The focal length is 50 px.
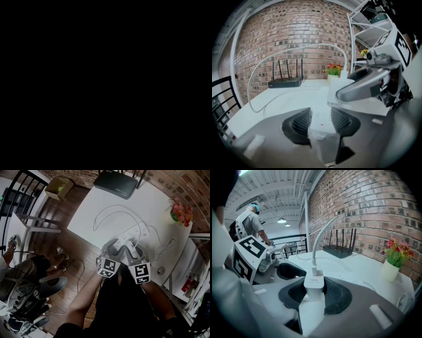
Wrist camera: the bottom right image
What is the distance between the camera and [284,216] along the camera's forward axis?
3.26 meters

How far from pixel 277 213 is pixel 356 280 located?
15.839ft

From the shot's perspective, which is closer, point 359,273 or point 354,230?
point 359,273

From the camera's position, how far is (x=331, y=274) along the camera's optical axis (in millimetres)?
207

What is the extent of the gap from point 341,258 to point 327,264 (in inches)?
4.70

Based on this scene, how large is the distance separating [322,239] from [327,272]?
872mm

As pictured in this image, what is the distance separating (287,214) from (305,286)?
4932 millimetres

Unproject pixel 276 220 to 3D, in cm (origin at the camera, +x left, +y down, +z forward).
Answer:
(352.7, -284.0, 312.1)

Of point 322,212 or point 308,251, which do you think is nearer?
point 322,212

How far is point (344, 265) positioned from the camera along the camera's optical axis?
261mm

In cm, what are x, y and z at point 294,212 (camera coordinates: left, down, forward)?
(177.0, -315.0, 301.6)

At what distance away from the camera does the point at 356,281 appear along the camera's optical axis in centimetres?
14.8

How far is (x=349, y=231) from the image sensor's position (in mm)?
436

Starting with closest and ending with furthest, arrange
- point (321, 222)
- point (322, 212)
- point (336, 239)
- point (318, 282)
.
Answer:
point (318, 282)
point (336, 239)
point (322, 212)
point (321, 222)

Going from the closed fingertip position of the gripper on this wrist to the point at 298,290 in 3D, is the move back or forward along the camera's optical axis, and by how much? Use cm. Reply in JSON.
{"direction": "back", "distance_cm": 4.0}

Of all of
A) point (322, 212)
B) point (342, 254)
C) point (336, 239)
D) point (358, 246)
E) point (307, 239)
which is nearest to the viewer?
point (342, 254)

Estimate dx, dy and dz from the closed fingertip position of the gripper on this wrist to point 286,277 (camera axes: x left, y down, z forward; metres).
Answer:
(0.063, 0.004, -0.011)

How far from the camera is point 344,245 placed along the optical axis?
54.5cm

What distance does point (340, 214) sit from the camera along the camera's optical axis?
1.541 feet

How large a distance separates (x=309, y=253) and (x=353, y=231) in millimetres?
477

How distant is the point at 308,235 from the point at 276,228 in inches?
173.51

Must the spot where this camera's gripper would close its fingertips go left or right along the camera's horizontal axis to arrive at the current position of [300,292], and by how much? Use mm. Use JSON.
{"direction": "left", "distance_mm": 22}

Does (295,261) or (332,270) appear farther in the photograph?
(295,261)

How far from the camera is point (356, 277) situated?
6.55 inches

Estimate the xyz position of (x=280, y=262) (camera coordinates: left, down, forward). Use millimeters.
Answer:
(109, 30, 125)

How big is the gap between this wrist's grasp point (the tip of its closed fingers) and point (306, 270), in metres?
0.15

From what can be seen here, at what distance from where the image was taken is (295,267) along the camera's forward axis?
150 mm
